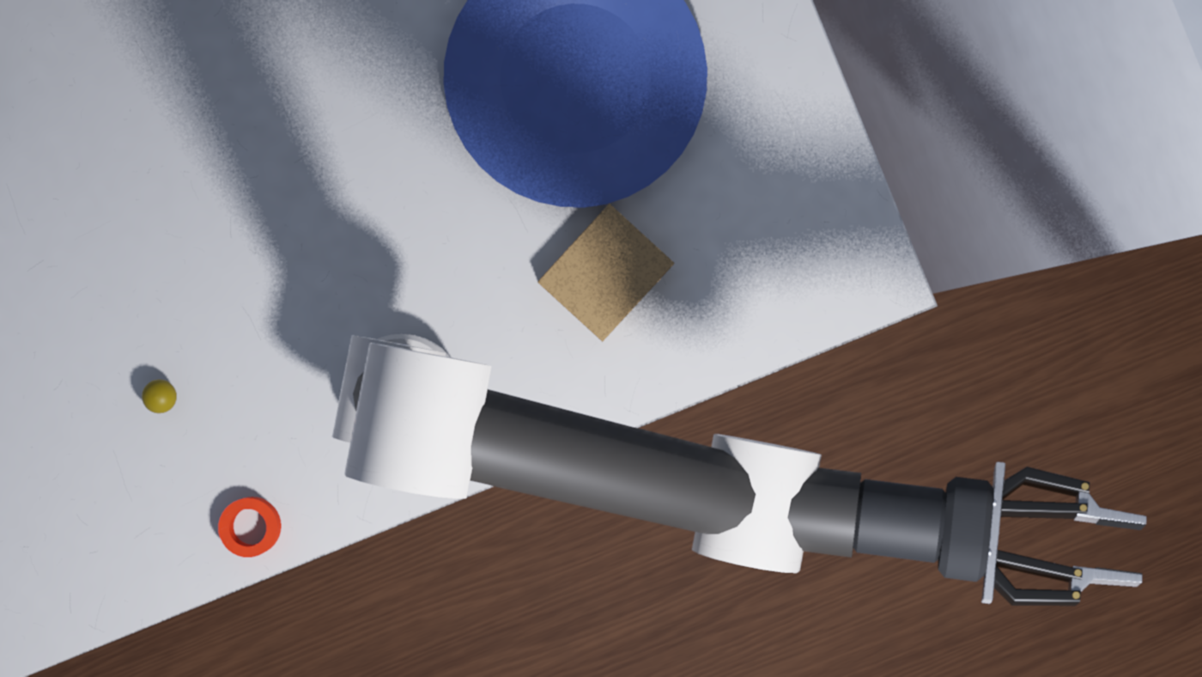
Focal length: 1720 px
1. Give the depth of the plate @ [575, 94] relative to the camera.
approx. 1.49 m
2. What depth would a depth sensor at the camera report for the box @ [605, 272]?
approx. 1.47 m
3. How far from the camera would you say the ball @ [159, 396] is?
approx. 1.46 m
4. how far between the plate @ [575, 94] and the box @ [605, 272]
approx. 0.16 m
